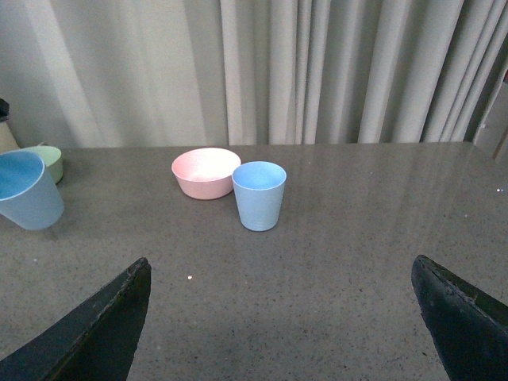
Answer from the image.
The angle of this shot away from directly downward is 57°.
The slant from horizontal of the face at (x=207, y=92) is 86°.
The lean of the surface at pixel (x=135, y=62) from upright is 4°.
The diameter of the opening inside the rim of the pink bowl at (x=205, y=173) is 4.2 in.
